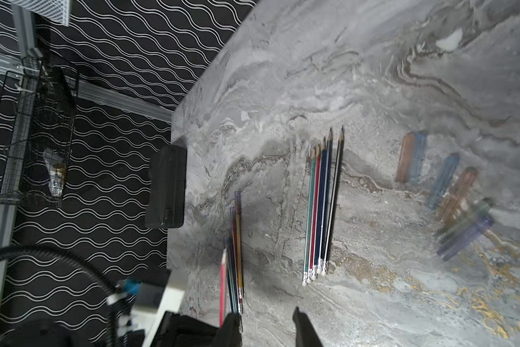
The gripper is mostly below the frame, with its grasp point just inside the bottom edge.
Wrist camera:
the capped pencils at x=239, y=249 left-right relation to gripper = Left
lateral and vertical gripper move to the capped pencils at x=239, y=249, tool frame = Left 6.5 cm, down 21.2 cm
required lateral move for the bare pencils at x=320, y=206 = Right
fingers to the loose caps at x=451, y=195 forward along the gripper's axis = 13.4 cm
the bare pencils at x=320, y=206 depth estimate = 33.0 cm
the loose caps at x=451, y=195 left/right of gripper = Right
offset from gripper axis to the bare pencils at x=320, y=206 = Right 6.9 cm, down 7.4 cm
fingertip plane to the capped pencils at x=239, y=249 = 30.8 cm
